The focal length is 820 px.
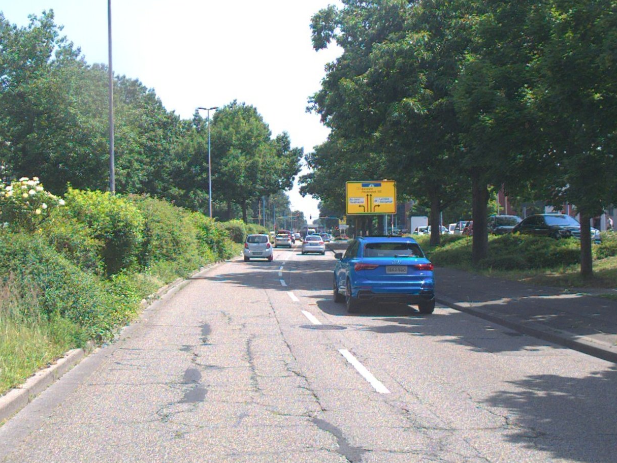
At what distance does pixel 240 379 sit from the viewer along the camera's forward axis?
8.78m

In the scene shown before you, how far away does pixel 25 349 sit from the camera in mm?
8744

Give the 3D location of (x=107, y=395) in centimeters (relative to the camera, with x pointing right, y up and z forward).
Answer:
(-192, -150, 773)

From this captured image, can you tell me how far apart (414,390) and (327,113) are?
86.1 feet

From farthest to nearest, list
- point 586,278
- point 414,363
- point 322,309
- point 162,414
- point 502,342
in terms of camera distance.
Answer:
1. point 586,278
2. point 322,309
3. point 502,342
4. point 414,363
5. point 162,414

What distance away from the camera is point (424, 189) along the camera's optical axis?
1702 inches

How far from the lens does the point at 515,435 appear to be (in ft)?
21.6

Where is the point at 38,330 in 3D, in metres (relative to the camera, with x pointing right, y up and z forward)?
(-3.18, -1.11, 9.47)

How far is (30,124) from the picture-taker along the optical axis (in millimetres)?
54535

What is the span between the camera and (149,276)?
68.7ft

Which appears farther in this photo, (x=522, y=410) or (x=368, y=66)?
(x=368, y=66)

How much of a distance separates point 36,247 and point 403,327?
648 cm

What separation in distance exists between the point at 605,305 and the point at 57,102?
43306mm

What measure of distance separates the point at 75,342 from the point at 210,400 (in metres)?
3.24

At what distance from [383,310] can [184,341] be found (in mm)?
6512

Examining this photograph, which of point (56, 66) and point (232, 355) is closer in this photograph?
point (232, 355)

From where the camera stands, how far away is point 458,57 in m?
27.1

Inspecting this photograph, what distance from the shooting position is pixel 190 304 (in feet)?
59.8

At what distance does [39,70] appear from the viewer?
54.8 metres

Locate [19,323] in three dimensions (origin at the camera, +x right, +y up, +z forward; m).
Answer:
(-3.40, -1.03, 9.41)

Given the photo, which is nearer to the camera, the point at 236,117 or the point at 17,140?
the point at 17,140

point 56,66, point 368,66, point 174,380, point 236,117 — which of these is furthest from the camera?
point 236,117

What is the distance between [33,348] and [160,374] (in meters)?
1.41
